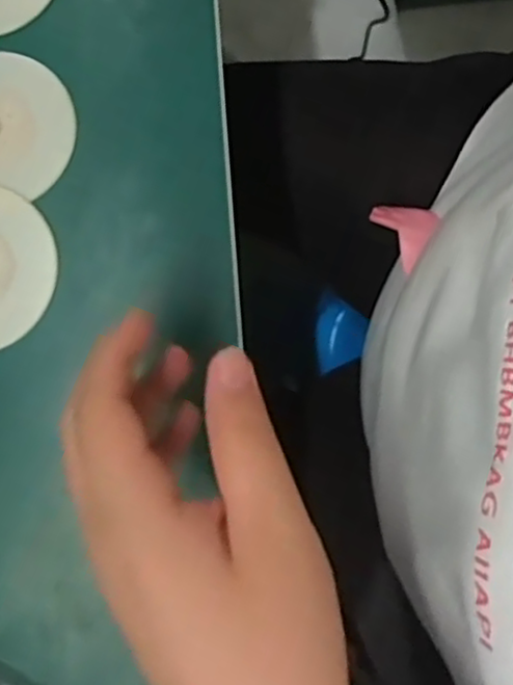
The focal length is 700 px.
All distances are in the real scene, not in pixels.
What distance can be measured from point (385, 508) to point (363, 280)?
9.16 inches

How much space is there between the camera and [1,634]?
1.218ft

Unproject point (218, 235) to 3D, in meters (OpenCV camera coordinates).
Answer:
(-0.020, -0.059, 0.368)

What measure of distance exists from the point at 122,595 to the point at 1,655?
0.174 meters

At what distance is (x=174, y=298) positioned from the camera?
364 mm

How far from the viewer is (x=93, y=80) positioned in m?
0.356

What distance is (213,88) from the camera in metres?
0.359

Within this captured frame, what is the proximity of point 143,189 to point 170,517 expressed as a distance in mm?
191

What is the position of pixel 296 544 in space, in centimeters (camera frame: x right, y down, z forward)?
(1.2, 6.0, 24.5)

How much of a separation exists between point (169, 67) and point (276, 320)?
0.350 meters

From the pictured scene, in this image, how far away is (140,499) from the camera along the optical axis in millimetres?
233

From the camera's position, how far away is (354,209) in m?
0.566

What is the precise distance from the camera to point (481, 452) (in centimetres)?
27.4

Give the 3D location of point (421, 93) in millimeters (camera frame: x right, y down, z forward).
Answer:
(131, -199, 530)

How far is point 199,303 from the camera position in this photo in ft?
1.199

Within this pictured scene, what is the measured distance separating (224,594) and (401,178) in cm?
38.0

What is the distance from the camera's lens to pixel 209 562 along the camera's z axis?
0.231m
